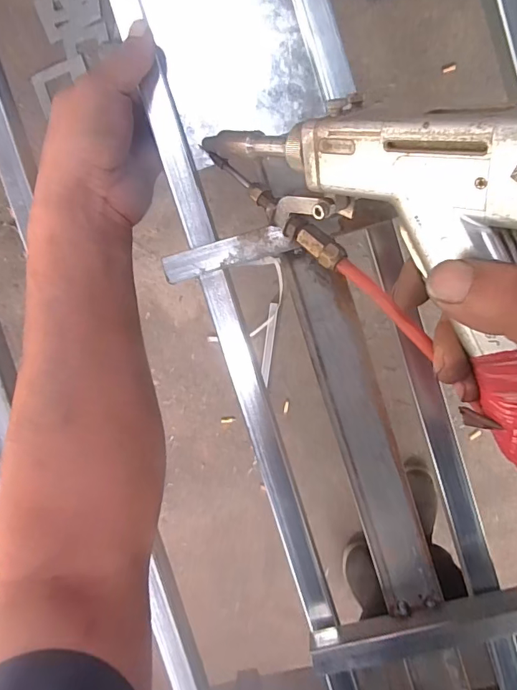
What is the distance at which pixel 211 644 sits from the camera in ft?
4.373

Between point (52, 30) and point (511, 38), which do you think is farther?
point (52, 30)

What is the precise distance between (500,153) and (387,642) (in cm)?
32.6

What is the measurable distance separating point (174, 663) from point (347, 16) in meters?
1.254

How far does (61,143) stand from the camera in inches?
9.79

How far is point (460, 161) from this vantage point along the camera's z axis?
15.2cm

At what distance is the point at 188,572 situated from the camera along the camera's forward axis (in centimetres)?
133.3

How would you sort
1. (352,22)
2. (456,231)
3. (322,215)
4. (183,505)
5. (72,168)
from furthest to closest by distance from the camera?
(183,505), (352,22), (72,168), (322,215), (456,231)

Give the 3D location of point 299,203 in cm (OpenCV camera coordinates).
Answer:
(2.4, -8.3, 24.5)

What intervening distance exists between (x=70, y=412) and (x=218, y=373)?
92.1 centimetres

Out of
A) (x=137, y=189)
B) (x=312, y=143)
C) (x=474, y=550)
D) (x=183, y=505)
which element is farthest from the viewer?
(x=183, y=505)

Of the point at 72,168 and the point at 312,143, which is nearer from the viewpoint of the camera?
the point at 312,143

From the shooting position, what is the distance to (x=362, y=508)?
32.6cm

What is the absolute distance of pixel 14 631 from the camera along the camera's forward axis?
25.0 cm

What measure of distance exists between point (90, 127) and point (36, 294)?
0.106 m

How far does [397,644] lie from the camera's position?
330 mm

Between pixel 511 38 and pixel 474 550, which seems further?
pixel 474 550

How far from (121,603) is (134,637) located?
0.077ft

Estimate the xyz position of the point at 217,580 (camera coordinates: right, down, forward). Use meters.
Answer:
(-0.119, 0.668, 1.344)

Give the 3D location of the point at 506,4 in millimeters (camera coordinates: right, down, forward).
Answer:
(155, -214, 253)

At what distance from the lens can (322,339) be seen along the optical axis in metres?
0.304

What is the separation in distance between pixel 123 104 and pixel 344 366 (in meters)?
0.224

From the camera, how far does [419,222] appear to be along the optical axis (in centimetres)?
17.6
